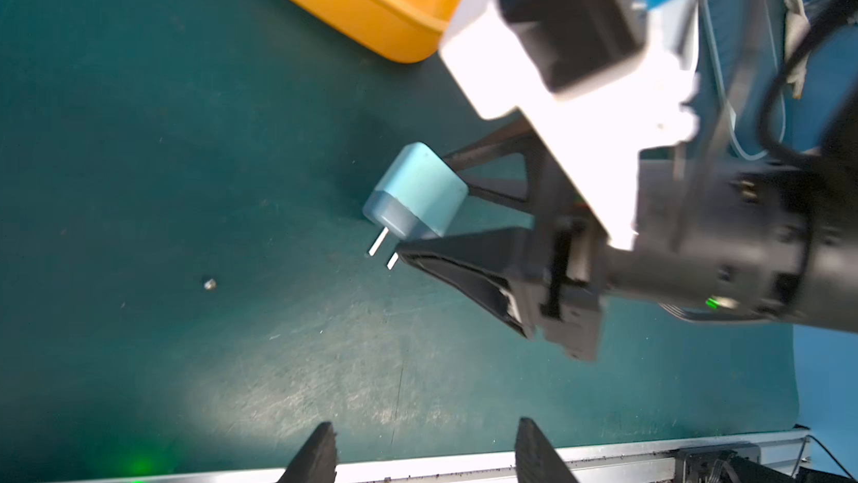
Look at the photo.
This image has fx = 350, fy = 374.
### How far forward along the gripper's pointing direction does the tiny screw seen at (208, 283) sit relative to the gripper's fingertips?
a. 2 in
b. 4 in
c. 1 in
b. 4 in

### The tiny screw seen at (208, 283), relative to the gripper: left side or right side?
a. right
b. left
b. left

